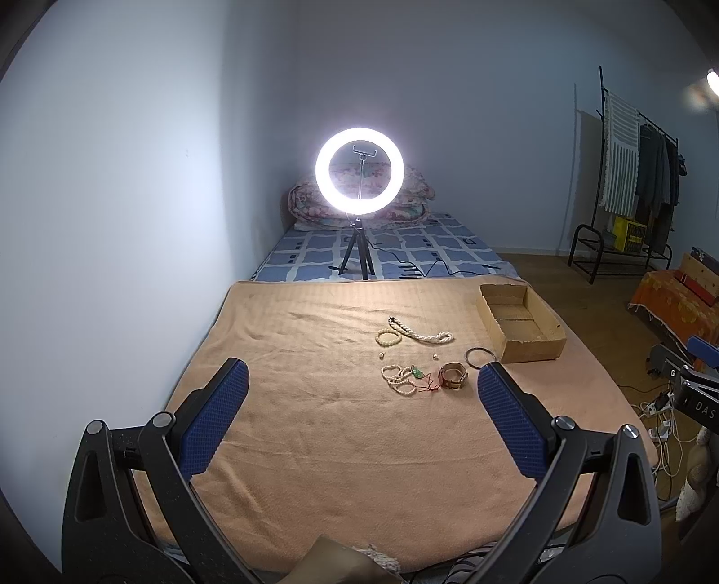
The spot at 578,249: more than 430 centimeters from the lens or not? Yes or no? no
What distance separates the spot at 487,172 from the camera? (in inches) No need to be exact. around 69 inches
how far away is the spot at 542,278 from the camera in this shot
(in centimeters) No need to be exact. around 163 centimeters
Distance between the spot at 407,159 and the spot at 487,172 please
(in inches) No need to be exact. around 24 inches
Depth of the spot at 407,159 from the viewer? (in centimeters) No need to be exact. around 172 centimeters
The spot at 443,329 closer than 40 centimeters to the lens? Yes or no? no
